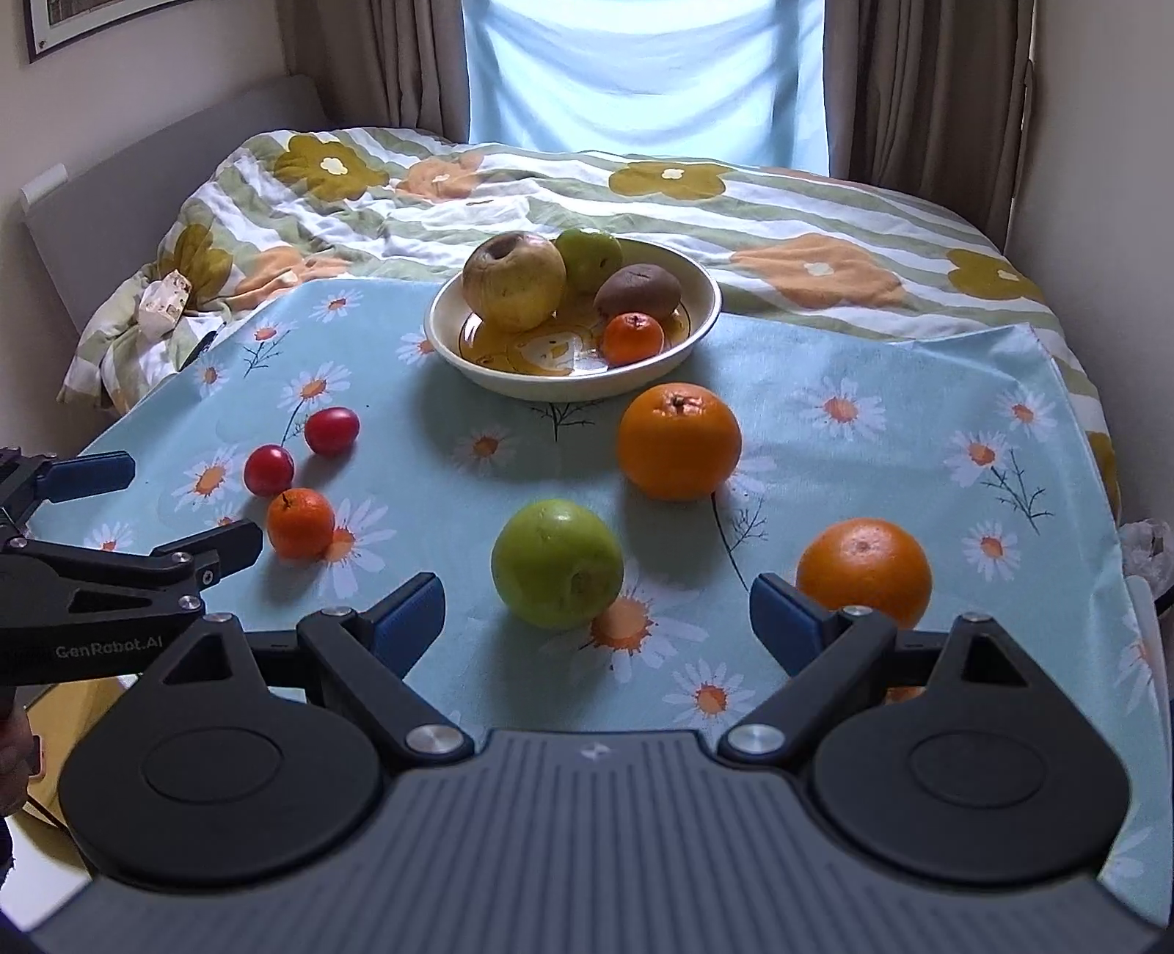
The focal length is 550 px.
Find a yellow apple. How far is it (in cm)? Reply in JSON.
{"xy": [514, 281], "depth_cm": 33.7}
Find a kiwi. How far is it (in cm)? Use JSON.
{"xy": [637, 292], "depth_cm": 35.1}
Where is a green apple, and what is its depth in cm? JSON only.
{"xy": [556, 563], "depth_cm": 20.3}
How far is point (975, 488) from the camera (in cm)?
26.1
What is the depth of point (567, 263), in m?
0.38
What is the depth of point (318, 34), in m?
1.23
